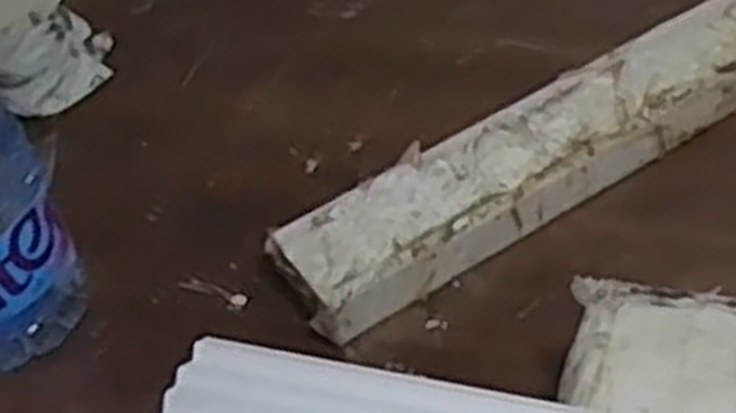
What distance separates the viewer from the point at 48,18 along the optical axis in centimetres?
93.9

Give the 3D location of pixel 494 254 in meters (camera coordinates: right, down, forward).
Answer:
(0.083, 0.032, 0.706)

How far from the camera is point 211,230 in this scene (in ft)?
2.490

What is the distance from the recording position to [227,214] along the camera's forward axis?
2.521 feet

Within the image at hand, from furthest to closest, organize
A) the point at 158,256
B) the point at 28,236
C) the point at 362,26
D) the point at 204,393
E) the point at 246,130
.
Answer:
the point at 362,26 > the point at 246,130 > the point at 158,256 > the point at 28,236 > the point at 204,393

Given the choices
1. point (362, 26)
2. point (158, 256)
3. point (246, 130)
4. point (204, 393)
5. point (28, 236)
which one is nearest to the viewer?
point (204, 393)

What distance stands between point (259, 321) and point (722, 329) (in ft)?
1.018

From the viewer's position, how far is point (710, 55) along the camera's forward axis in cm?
77.7

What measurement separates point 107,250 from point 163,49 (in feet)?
0.749

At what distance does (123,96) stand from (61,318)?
24.7 cm

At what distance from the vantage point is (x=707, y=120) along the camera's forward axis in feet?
2.507

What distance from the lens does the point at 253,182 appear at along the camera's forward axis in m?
0.791

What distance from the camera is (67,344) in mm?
723

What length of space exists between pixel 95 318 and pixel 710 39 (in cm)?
48.4

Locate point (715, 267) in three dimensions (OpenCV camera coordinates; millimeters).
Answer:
(226, 40, 687)

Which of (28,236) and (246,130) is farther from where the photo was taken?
(246,130)

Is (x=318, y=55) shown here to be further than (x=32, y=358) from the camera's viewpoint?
Yes

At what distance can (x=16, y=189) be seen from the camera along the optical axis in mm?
668

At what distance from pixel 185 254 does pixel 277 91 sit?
0.181 m

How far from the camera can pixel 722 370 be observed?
1.640ft

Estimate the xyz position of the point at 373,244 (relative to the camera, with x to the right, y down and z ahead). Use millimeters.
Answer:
(4, 24, 687)

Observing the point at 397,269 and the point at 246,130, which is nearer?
the point at 397,269

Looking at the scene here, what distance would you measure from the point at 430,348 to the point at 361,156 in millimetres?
185
